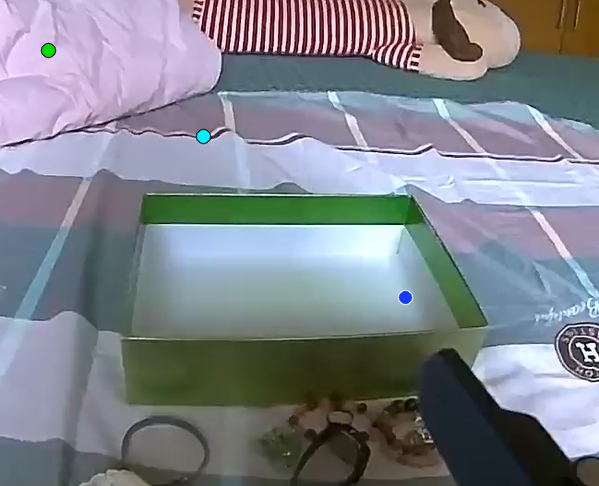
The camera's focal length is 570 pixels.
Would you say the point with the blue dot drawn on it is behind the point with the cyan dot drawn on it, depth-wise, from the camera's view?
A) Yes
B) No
B
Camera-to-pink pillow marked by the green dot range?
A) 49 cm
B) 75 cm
B
